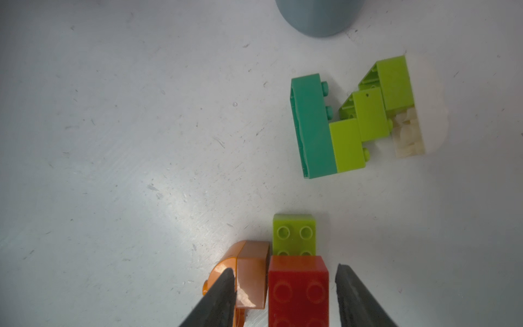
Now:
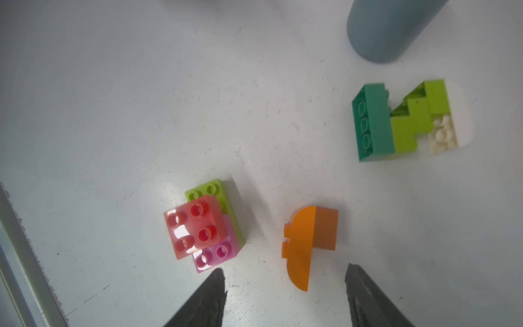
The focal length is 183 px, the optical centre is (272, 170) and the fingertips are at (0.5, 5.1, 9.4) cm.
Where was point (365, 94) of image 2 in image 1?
[293, 94]
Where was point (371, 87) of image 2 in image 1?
[302, 83]
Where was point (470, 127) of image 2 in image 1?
[440, 122]
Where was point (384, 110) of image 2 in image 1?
[320, 113]
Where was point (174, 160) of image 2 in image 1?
[73, 205]
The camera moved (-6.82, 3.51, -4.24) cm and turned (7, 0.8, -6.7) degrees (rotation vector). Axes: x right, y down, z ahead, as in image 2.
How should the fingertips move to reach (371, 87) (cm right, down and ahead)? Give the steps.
Same point in image 1: (302, 83)
Lens distortion: small
Without the rotation = (302, 83) rotated by (-7, -0.8, 6.7) degrees = (306, 113)
Parallax in x = 306 − 371 = -65 px
Pixels from centre = 306 − 272 = 34 px
Depth = (focal length × move right − pixels from centre × move ahead) / parallax = (183 × (-6.82) − 34 × (-4.24)) / (-65) = (-1248.06 − (-144.16)) / (-65) = -1103.9 / (-65) = 17.0 cm
Right of the camera ≈ 9.1 cm
Down from the camera ≈ -7.2 cm
From the fingertips = (right, down, depth) − fingertips = (9.1, -7.2, 17.0) − (0.5, 5.1, 9.4) = (8.6, -12.3, 7.6) cm
Between the fingers? no
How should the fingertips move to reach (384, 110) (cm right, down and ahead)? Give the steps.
Same point in image 1: (320, 113)
Lens distortion: small
Without the rotation = (320, 113) rotated by (-7, -0.8, 6.7) degrees = (321, 142)
Parallax in x = 321 − 384 = -63 px
Pixels from centre = 321 − 272 = 49 px
Depth = (focal length × move right − pixels from centre × move ahead) / parallax = (183 × (-6.82) − 49 × (-4.24)) / (-63) = (-1248.06 − (-207.76)) / (-63) = -1040.3 / (-63) = 16.5 cm
Right of the camera ≈ 10.0 cm
Down from the camera ≈ -5.1 cm
From the fingertips = (right, down, depth) − fingertips = (10.0, -5.1, 16.5) − (0.5, 5.1, 9.4) = (9.5, -10.2, 7.1) cm
Between the fingers? no
